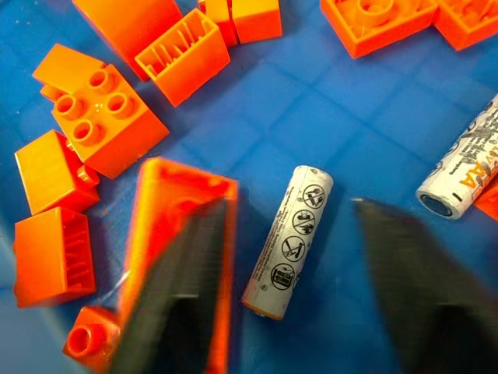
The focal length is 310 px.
how long is the battery near (267,295) ~50 mm
Depth estimate for the battery near (267,295), please. ~96 mm
Judging by the image, how wide do you think the battery near (267,295) is? ~14 mm
How far into the scene is the orange brick near (56,178), counting from the camera? ~114 mm
Q: distance between the battery near (267,295) and the orange brick near (56,178)? ~88 mm
